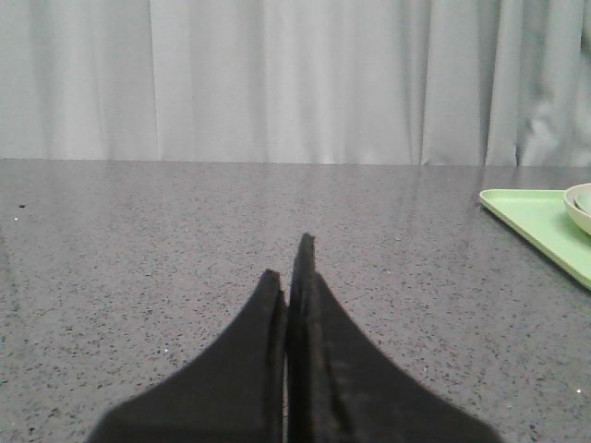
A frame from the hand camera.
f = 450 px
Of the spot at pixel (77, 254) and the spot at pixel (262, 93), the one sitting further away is the spot at pixel (262, 93).
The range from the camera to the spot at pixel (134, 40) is 698mm.
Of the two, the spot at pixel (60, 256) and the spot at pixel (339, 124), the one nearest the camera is the spot at pixel (60, 256).
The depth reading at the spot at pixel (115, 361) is 265mm.
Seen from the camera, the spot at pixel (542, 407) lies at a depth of 234mm.
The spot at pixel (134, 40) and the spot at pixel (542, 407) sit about 692mm from each other.
